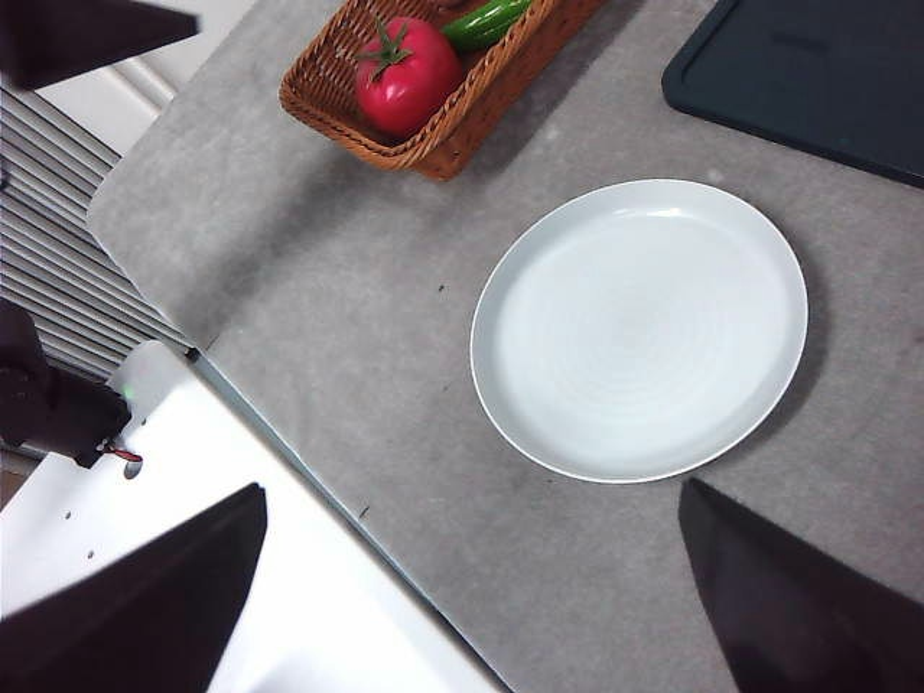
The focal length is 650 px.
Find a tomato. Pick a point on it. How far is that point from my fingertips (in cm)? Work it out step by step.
Where the fingertips would meet: at (478, 500), depth: about 12.3 cm
Tomato: at (409, 71), depth: about 46.6 cm
Ahead = object depth - fingertip depth = 46.6 - 12.3 = 34.3 cm
Right of the fingertips: about -4.7 cm
Down from the fingertips: about -22.5 cm
Distance = sqrt(ahead^2 + right^2 + down^2) = sqrt(34.3^2 + (-4.7)^2 + (-22.5)^2) = 41.3 cm
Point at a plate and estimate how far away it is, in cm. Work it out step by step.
Location: (640, 324)
Edges: (471, 332), (804, 332)
Size in pixels = 804 - 471 = 333 px
Physical size: about 18.3 cm
Depth = focal length * physical size / size in pixels = 650 * 18.3 / 333 = 35.7 cm
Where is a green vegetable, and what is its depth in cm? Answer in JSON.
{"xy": [482, 28], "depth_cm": 49.2}
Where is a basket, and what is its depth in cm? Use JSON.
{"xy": [315, 93], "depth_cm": 55.5}
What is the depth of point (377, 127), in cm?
50.9
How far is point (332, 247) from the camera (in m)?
0.521
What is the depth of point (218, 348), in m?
0.528
